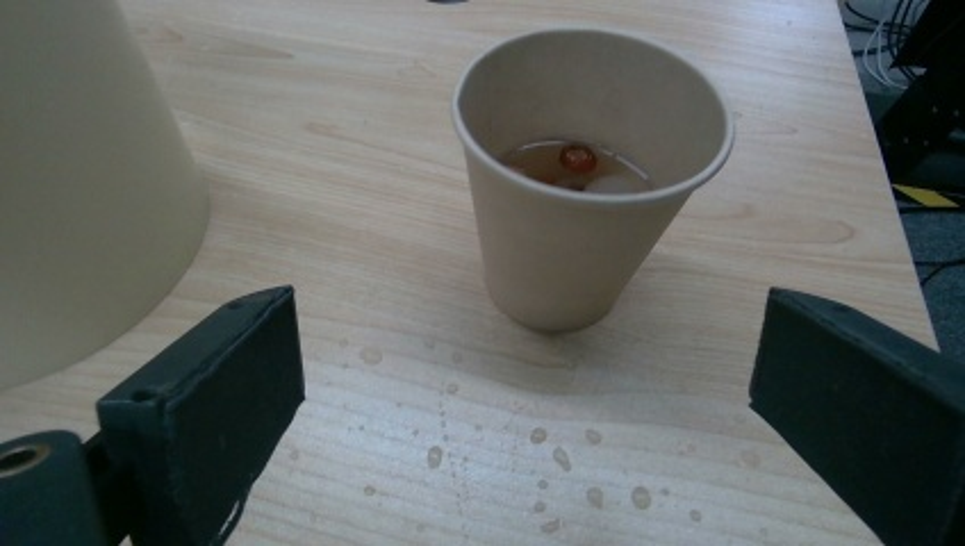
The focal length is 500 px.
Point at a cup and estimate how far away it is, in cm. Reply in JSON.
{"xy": [590, 85], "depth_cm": 16.5}
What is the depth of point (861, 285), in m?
0.197
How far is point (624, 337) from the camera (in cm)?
18.3
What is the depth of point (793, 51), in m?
0.289
